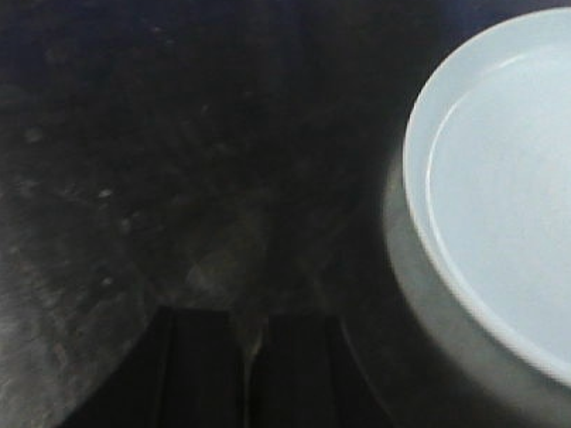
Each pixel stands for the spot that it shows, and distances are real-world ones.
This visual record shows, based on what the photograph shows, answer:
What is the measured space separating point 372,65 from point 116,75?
0.119m

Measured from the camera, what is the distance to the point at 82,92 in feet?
1.021

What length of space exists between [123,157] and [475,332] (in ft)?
0.521

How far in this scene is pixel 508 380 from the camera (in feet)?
0.846

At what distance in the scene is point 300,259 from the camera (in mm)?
277

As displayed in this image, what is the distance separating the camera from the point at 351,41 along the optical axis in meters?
0.334

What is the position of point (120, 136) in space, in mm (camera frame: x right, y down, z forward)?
(-73, -34, 301)

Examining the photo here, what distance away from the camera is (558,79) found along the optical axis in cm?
32.6

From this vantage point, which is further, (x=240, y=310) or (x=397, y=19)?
(x=397, y=19)

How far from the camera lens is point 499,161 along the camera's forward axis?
303mm

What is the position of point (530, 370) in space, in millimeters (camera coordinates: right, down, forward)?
(88, 57, 260)

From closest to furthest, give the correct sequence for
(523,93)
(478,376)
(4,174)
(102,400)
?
(102,400) → (478,376) → (4,174) → (523,93)

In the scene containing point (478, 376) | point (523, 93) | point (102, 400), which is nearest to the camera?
point (102, 400)

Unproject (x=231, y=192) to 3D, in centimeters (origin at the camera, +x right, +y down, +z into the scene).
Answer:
(-2.3, -0.9, 29.0)

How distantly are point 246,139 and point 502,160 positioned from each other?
10.9 centimetres

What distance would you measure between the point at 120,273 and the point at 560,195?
0.597 ft

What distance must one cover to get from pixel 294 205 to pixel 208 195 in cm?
3.6

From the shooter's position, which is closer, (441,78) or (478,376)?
(478,376)

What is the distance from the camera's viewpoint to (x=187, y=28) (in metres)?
0.333

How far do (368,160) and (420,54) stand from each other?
0.217ft

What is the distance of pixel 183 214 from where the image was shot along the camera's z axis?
28.4 cm

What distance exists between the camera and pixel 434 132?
29.6 centimetres

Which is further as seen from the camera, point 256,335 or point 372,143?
point 372,143
